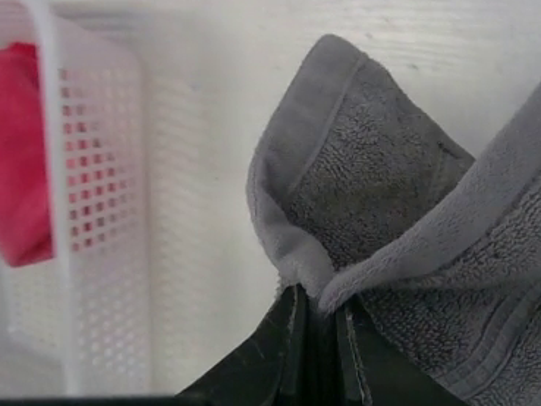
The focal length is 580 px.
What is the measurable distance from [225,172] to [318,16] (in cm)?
12.2

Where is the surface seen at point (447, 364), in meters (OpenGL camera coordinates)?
(0.052, -0.047, -0.163)

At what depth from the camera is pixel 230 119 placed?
39.1 centimetres

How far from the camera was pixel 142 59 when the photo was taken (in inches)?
16.80

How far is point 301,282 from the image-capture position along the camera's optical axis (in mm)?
139

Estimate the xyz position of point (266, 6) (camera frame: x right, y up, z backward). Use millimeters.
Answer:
(-2, 121, -362)

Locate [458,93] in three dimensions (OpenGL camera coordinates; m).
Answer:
(0.100, 0.059, -0.303)

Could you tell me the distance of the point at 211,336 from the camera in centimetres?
43.4

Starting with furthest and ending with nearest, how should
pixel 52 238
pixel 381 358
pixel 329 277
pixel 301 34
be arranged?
1. pixel 52 238
2. pixel 301 34
3. pixel 329 277
4. pixel 381 358

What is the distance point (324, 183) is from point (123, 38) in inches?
12.54

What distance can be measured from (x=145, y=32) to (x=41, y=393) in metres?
0.337

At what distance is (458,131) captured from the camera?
12.03 inches

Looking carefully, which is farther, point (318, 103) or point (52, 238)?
point (52, 238)

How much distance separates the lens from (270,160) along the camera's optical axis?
0.160 metres

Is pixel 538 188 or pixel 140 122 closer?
pixel 538 188

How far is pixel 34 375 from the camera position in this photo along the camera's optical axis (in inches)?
21.90

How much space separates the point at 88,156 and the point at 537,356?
28.4 centimetres

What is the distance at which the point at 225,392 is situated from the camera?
0.259 feet

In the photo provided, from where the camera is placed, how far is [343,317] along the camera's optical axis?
11.4 centimetres

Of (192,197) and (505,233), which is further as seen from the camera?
(192,197)

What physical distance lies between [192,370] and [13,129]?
21.5cm

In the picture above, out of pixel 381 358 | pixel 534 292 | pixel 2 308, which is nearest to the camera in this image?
pixel 381 358
